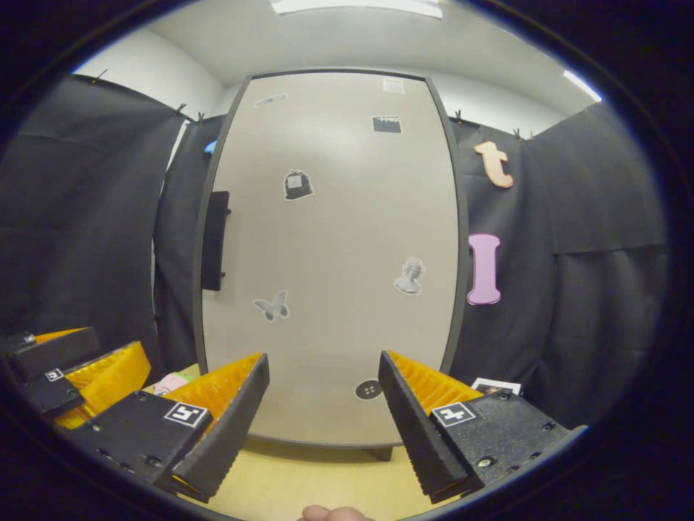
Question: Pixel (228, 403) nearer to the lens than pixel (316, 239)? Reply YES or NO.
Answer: YES.

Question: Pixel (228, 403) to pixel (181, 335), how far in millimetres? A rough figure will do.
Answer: Pixel (181, 335) lies at a distance from pixel (228, 403) of about 893 mm.

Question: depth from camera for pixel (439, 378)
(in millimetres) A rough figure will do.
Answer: From where the picture was taken, pixel (439, 378) is about 101 mm away.

